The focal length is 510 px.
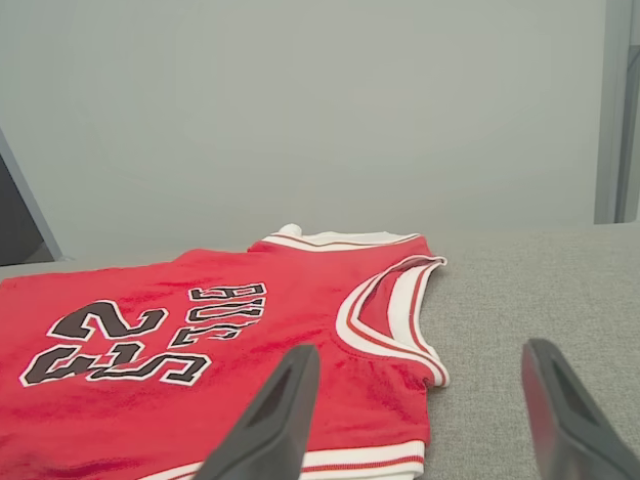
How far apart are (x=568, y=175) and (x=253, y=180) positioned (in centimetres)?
48.0

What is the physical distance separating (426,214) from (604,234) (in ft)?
1.276

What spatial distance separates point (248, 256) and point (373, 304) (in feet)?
0.576

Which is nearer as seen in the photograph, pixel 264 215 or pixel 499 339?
pixel 499 339

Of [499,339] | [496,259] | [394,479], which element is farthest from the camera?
[496,259]

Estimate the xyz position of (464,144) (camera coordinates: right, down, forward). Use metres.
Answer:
(0.208, -0.138, 0.716)

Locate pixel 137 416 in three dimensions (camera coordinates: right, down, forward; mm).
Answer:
(-101, 100, 301)

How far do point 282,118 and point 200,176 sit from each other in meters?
0.172

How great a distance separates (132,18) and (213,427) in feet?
2.123

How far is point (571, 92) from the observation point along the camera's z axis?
2.115ft

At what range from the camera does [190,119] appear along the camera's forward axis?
31.63 inches

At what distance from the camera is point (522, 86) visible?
2.170 ft

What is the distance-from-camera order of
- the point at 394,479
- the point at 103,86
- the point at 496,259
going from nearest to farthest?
the point at 394,479 → the point at 496,259 → the point at 103,86

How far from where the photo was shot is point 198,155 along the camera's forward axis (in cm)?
83.0

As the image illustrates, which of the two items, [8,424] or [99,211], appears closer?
[8,424]

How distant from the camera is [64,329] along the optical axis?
0.409 meters

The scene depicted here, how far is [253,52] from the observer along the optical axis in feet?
2.418

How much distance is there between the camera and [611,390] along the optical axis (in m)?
0.243

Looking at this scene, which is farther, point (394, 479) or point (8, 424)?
point (8, 424)

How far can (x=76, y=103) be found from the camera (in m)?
0.827

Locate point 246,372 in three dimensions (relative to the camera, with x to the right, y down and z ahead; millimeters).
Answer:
(-44, 81, 318)

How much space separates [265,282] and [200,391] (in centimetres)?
13.7

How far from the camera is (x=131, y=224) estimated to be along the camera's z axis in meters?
0.919
